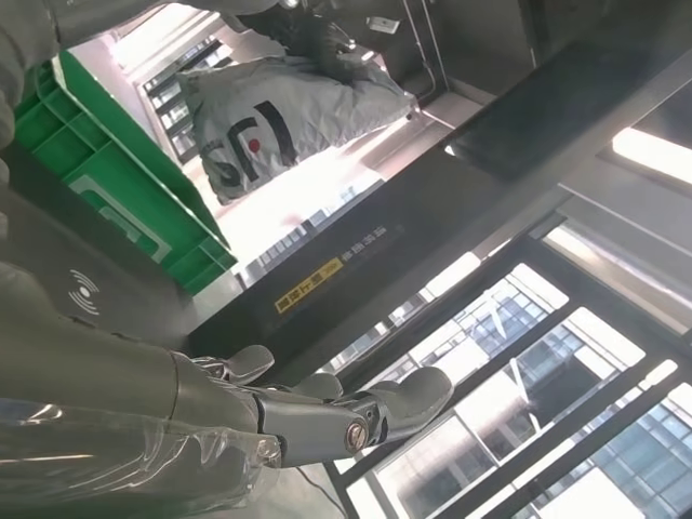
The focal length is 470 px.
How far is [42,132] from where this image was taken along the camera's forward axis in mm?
564

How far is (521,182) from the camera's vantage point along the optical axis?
1.633 feet

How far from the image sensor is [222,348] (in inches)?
21.79

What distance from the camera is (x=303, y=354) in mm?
495

